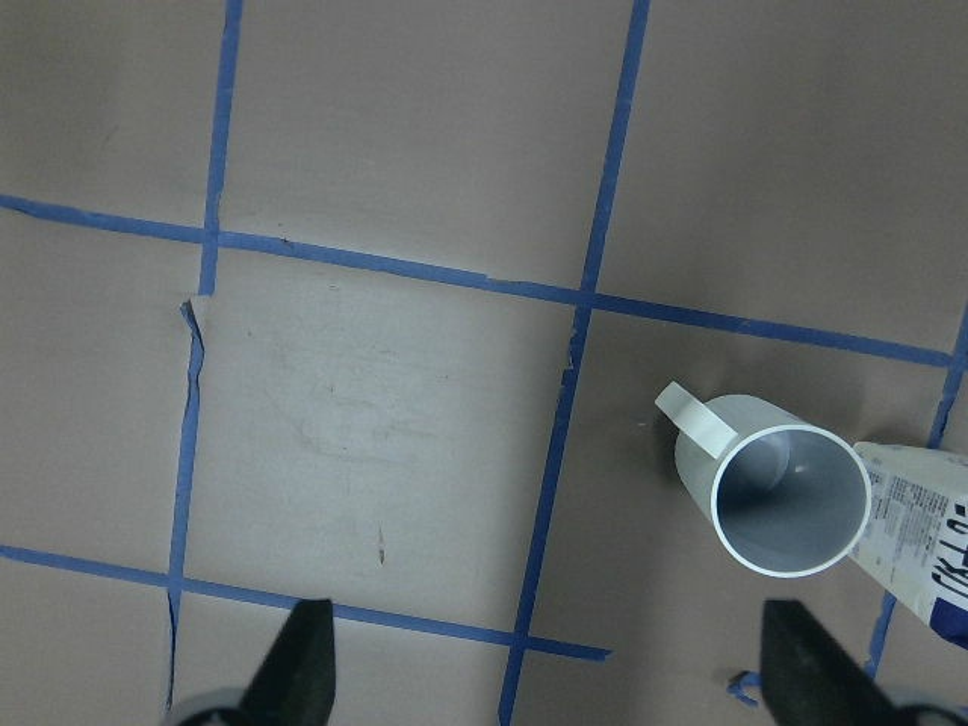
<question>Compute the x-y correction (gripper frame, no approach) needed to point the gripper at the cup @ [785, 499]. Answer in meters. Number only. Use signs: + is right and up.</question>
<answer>+0.171, -0.058</answer>
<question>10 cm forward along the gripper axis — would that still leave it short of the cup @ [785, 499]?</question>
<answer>Yes</answer>
